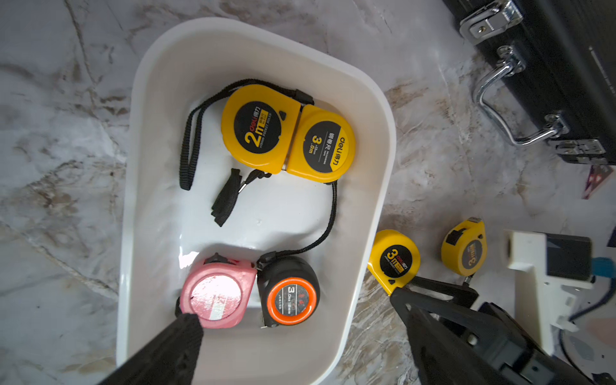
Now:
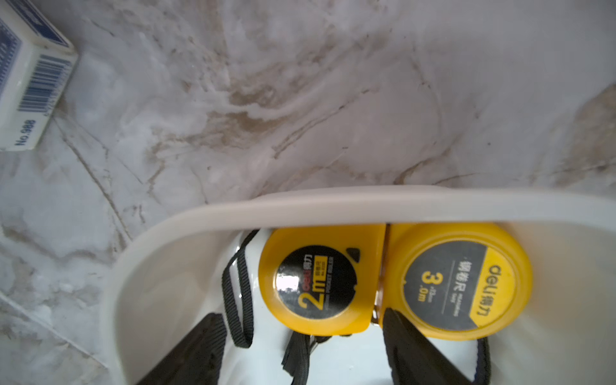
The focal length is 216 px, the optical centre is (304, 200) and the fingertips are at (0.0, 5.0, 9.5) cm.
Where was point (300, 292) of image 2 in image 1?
[247, 131]
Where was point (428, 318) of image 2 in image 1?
[312, 163]
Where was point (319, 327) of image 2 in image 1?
[253, 159]
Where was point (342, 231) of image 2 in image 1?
[279, 99]
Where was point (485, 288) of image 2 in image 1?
[338, 149]
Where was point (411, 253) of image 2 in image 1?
[310, 124]
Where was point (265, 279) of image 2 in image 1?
[228, 116]
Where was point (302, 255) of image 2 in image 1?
[254, 106]
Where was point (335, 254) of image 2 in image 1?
[273, 112]
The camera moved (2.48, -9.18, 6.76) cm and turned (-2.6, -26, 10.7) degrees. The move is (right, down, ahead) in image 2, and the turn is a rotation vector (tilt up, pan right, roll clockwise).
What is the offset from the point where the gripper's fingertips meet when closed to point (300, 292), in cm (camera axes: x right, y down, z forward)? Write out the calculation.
In image 1: (247, 131)
Lens distortion: small, but non-square pixels can throw off triangulation
Estimated depth: about 9.4 cm
Right of the camera: about -0.2 cm
Down from the camera: about 3.7 cm
From the fingertips = (right, down, depth) - fingertips = (-0.2, 3.7, 9.4) - (0.0, 5.0, 9.5) = (-0.2, -1.3, -0.1) cm
Between the fingers? maybe
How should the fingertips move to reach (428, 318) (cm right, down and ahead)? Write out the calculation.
In image 1: (312, 163)
Lens distortion: small
Without the rotation = (312, 163) rotated by (2.6, 26, -10.7) degrees = (410, 136)
Shift in y = 136 - 318 = -182 px
Pixels from centre = 136 - 200 = -64 px
Depth = (focal length * move down - pixels from centre * move ahead) / shift = (216 * (-9.18) - (-64) * 6.76) / (-182) = (-1982.88 - (-432.64)) / (-182) = -1550.24 / (-182) = 8.5 cm
Right of the camera: about 4.9 cm
Down from the camera: about 4.3 cm
From the fingertips = (right, down, depth) - fingertips = (4.9, 4.3, 8.5) - (0.0, 5.0, 9.5) = (4.9, -0.7, -1.0) cm
Between the fingers? maybe
